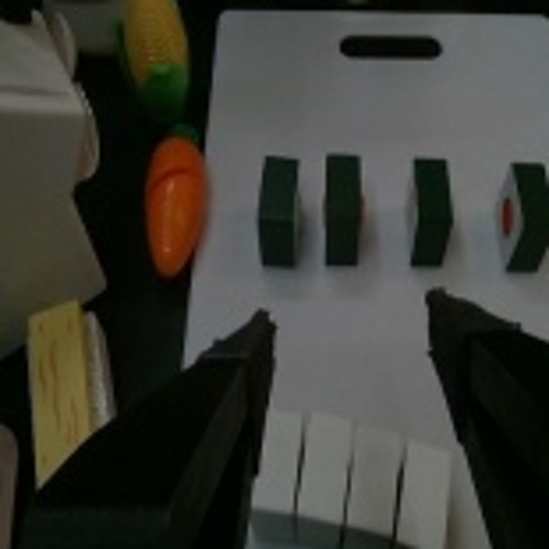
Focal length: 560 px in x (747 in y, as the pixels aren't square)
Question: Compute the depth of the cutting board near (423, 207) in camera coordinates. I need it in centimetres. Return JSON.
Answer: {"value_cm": 31.3}

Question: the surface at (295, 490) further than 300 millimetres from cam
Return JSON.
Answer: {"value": false}

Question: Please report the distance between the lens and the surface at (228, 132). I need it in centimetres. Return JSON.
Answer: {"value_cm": 39.8}

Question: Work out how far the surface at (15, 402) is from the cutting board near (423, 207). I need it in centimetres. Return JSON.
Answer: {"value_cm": 24.1}

